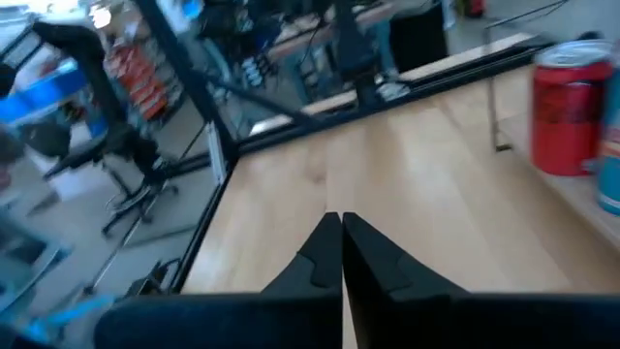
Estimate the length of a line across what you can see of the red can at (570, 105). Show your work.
Actual size ~ 12.9 cm
Opposite edges: (566, 174), (575, 42)
Size in pixels = sqrt((575 - 566)**2 + (174 - 42)**2) = 132 px
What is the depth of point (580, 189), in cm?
30.7
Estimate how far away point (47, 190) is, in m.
3.457
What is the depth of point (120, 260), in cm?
225.4
